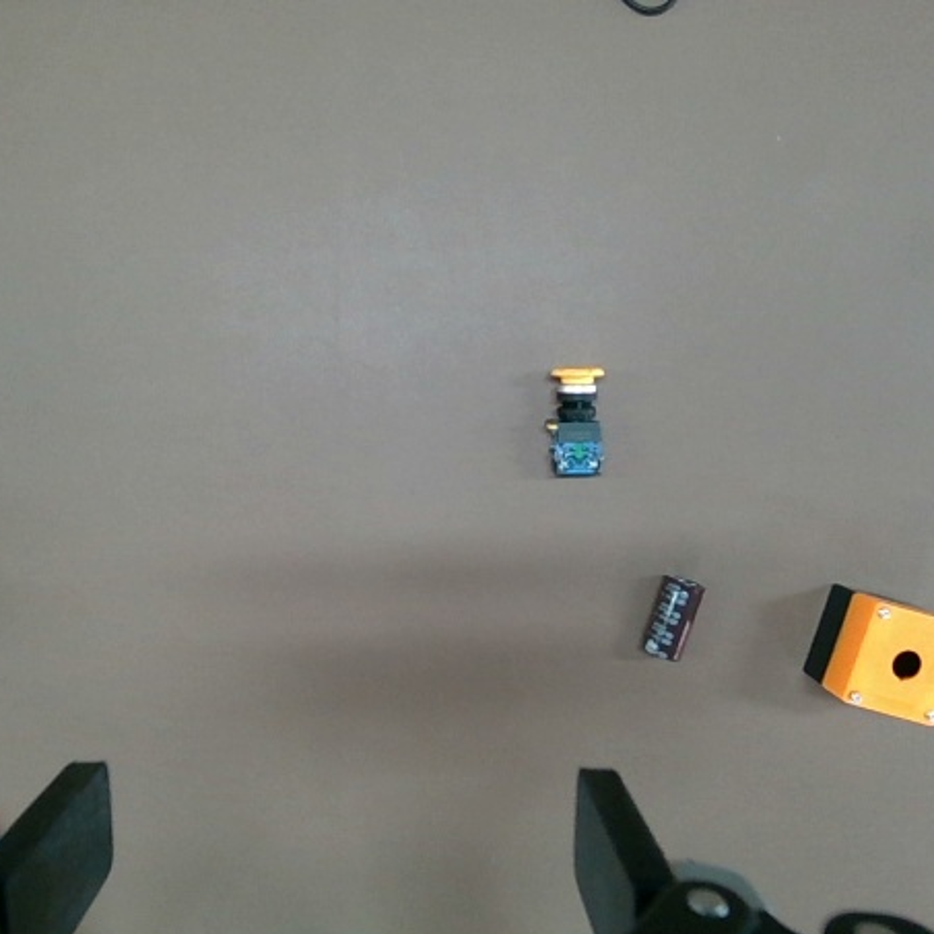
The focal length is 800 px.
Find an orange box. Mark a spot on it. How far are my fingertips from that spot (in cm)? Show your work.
Where the fingertips would meet: at (350, 788), depth ≈ 16.4 cm
Orange box: at (885, 654), depth ≈ 56.8 cm
Forward = object depth - fingertip depth = 56.8 - 16.4 = 40.4 cm
Right of the fingertips ≈ 35.7 cm
Down from the fingertips ≈ 5.3 cm
Distance = √(forward² + right² + down²) = √(40.4² + 35.7² + 5.3²) = 54.2 cm
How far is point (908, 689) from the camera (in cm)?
57.0
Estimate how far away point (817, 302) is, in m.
0.60
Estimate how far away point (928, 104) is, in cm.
58.0
